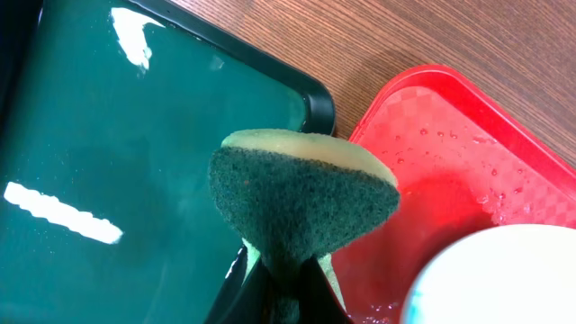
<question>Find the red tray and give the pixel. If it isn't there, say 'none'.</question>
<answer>column 459, row 143</answer>
